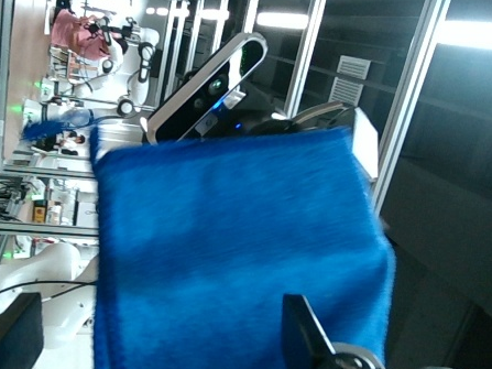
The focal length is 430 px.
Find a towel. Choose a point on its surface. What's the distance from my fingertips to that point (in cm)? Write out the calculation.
Where the fingertips would meet: pixel (162, 321), depth ≈ 16.4 cm
Towel: pixel (216, 227), depth ≈ 17.8 cm
Forward = object depth − fingertip depth = 17.8 − 16.4 = 1.4 cm
Right of the fingertips ≈ 2.2 cm
Down from the fingertips ≈ -3.4 cm
Distance = √(forward² + right² + down²) = √(1.4² + 2.2² + (-3.4)²) = 4.3 cm
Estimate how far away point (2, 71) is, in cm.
218.6
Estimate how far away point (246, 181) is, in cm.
18.9
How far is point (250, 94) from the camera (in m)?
0.30
